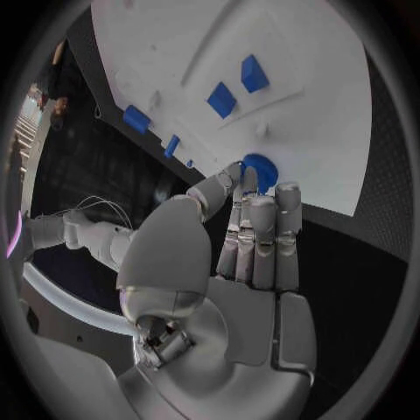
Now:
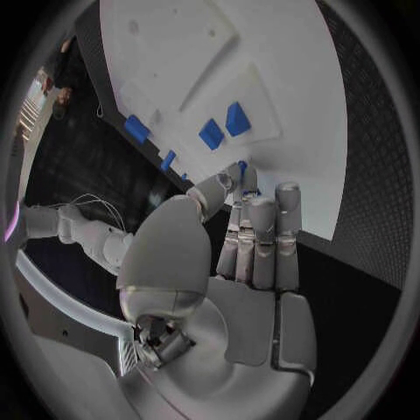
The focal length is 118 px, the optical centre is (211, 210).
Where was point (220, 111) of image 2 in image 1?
[231, 70]
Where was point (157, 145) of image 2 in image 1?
[159, 134]
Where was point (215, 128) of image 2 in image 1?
[226, 91]
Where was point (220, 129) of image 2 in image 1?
[231, 93]
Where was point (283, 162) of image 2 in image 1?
[304, 125]
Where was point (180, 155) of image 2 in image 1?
[184, 139]
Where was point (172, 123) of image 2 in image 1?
[174, 103]
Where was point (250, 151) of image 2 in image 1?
[266, 118]
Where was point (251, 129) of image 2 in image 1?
[269, 85]
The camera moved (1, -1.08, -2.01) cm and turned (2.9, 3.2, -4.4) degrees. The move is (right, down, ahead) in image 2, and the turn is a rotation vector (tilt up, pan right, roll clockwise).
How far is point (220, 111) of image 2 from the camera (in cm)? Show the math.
Match in image 1: (231, 70)
Lens distortion: too large to triangulate
Depth ≈ 9.5 cm
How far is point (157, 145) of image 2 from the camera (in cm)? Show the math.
Match in image 1: (159, 134)
Lens distortion: too large to triangulate
Depth ≈ 28.2 cm
